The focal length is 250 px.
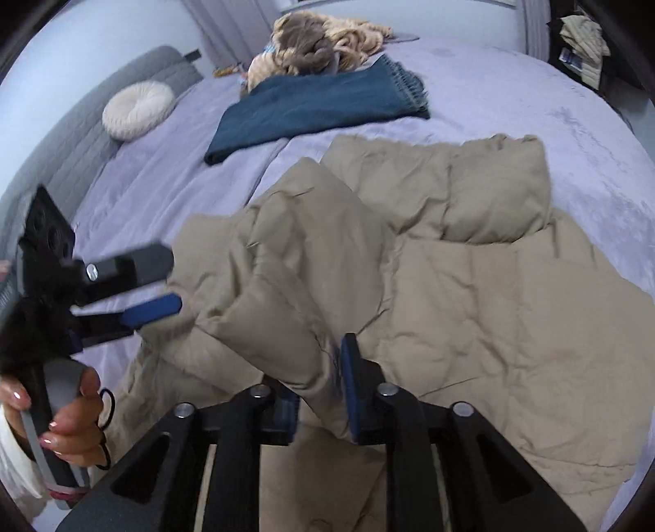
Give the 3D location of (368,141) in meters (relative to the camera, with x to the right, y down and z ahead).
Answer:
(0.052, -0.153, 0.245)

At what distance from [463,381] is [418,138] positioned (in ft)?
1.030

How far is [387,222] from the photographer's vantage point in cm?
20.1

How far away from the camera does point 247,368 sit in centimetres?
18.1

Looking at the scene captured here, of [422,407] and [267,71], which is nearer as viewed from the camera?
[422,407]

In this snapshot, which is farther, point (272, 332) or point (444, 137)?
point (444, 137)

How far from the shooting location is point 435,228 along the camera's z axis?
187mm

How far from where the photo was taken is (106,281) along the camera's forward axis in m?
0.071

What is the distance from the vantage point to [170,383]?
0.199 m

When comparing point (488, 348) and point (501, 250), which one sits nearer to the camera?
point (488, 348)

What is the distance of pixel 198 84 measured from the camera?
0.991m

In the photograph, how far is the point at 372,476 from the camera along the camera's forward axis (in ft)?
0.395

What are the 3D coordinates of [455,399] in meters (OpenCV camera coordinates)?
(0.079, 0.070, 0.120)

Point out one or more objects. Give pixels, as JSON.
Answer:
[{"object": "lavender bed", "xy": [532, 94]}]

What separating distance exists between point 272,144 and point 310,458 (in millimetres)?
447

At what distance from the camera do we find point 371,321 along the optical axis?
0.157 metres

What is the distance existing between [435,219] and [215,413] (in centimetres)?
19.7

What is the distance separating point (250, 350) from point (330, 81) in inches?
21.69
